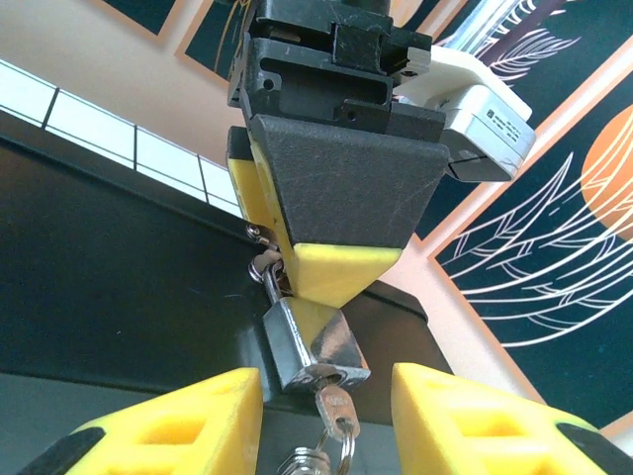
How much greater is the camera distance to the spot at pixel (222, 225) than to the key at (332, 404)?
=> approximately 1.4 inches
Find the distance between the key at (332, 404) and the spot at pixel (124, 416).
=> approximately 2.6 inches
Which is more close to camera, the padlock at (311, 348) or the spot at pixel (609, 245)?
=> the padlock at (311, 348)
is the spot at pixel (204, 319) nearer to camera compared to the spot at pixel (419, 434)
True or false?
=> false
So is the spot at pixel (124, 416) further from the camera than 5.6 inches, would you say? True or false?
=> false
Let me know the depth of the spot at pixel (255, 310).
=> approximately 5.3 inches
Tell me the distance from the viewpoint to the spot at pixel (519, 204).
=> approximately 22.4 inches
